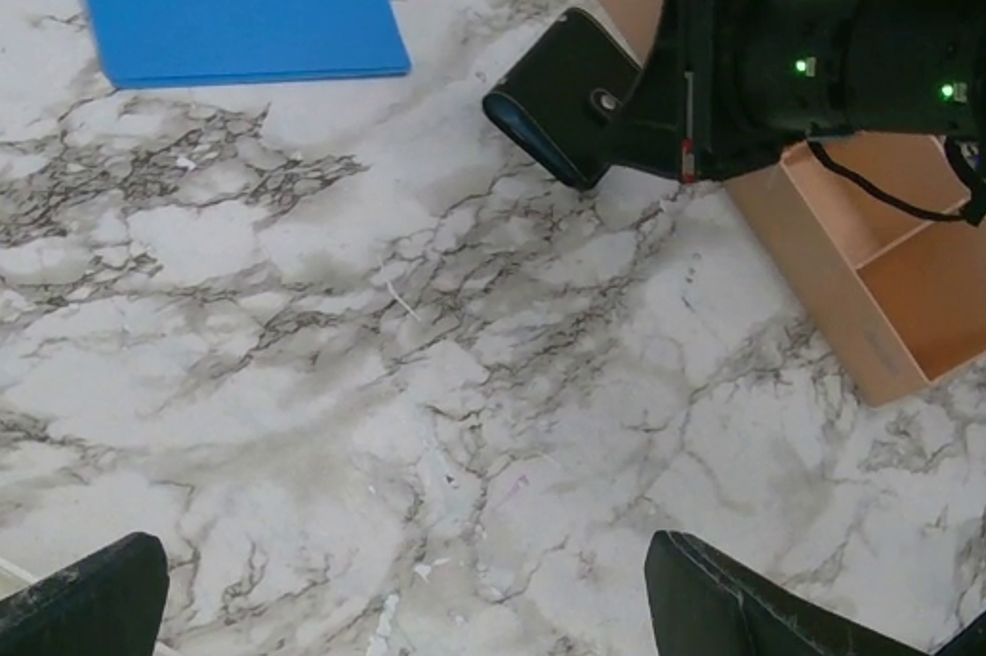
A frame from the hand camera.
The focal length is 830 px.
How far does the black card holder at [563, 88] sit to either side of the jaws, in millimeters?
75 right

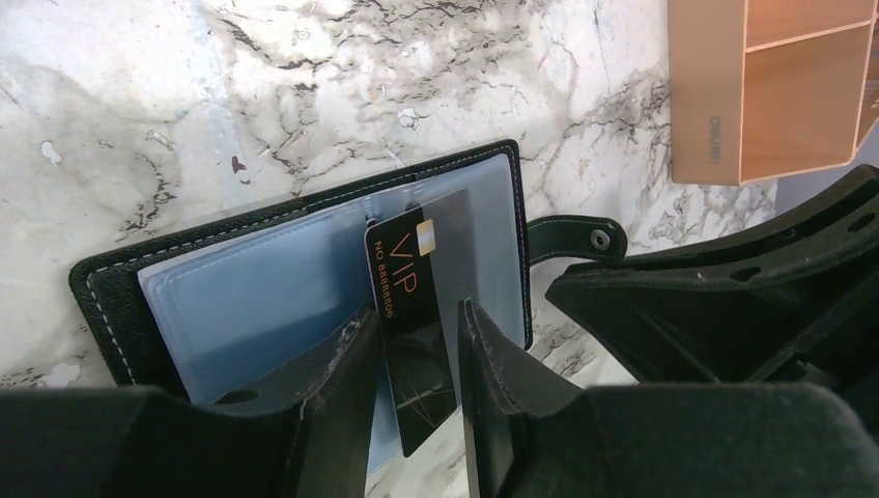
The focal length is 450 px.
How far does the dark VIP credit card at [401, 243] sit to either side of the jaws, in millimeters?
6 left

